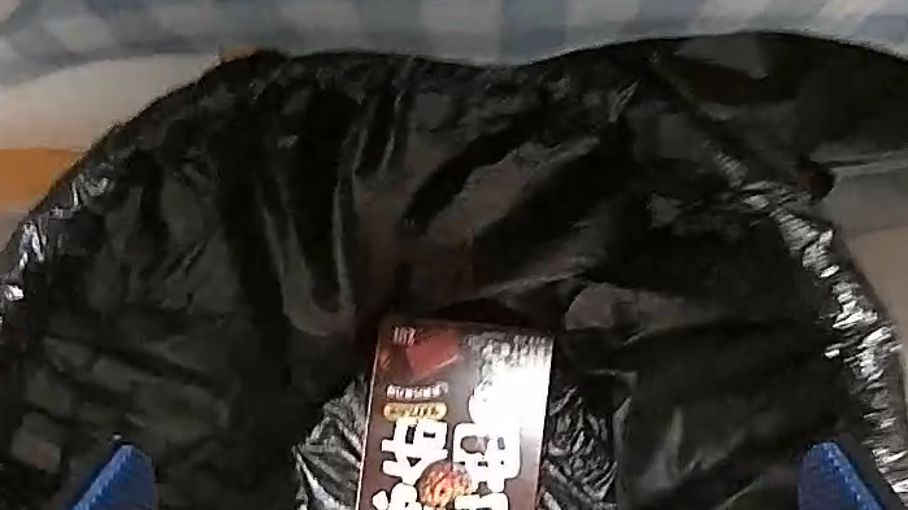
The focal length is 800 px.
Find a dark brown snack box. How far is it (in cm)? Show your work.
Position in the image: (454, 432)
Edges: (361, 476), (536, 496)
Apparent size = sqrt((536 - 361)^2 + (496 - 476)^2) = 176 px
True size: about 9.0 cm
Distance from the camera = focal length * true size / apparent size = 800 * 9.0 / 176 = 40.9 cm
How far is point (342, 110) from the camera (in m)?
0.23
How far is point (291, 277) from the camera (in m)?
0.30
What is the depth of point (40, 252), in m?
0.21
